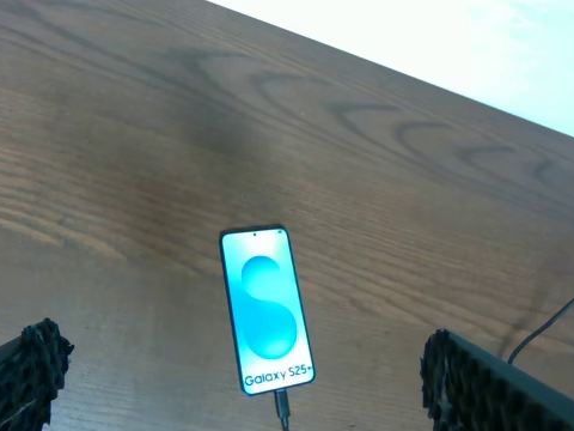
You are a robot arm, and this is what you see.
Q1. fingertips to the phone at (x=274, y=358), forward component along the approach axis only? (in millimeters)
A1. 206 millimeters

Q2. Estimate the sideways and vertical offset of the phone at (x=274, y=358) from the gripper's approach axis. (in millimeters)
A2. right 29 millimeters; down 217 millimeters

